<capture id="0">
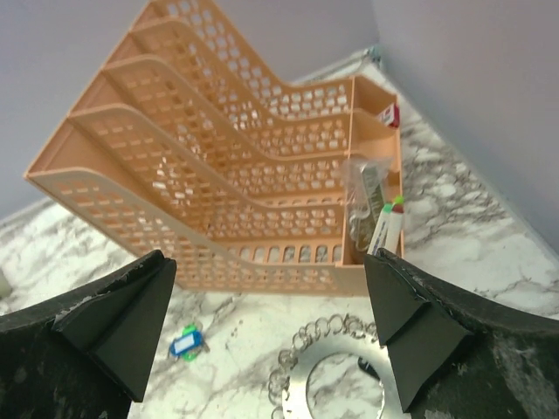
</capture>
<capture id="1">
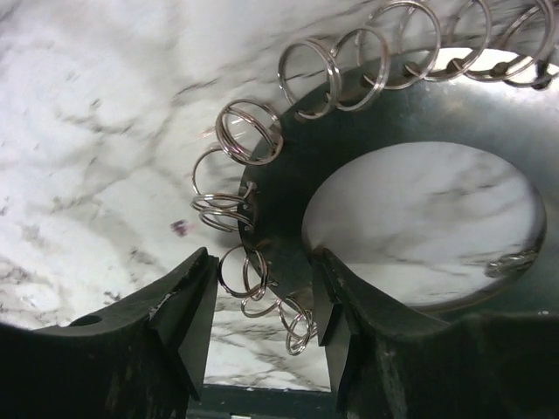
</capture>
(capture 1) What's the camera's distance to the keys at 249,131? around 120 mm
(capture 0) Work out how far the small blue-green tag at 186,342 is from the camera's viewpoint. around 460 mm
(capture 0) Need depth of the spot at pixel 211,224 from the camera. around 495 mm
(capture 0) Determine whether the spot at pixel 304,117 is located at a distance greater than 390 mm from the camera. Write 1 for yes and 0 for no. 1
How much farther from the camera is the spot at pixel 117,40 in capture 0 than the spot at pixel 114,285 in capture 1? 397 mm
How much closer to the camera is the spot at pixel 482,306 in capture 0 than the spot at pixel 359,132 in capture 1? 30 mm
